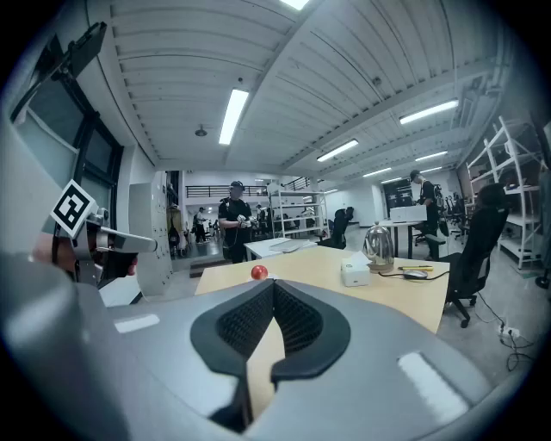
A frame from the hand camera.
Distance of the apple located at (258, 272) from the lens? 0.545 m.
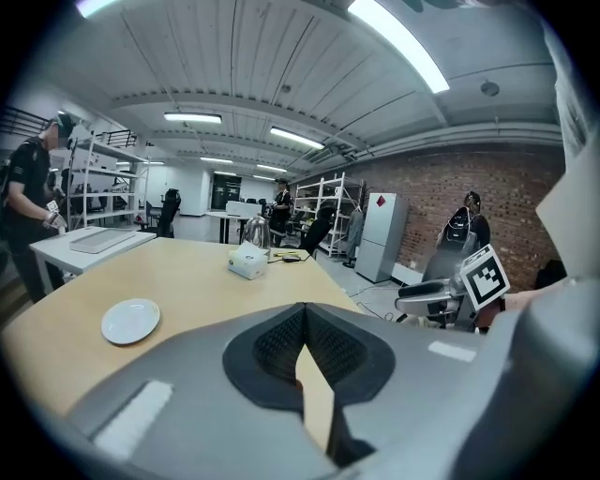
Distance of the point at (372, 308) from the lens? 1.550 m.
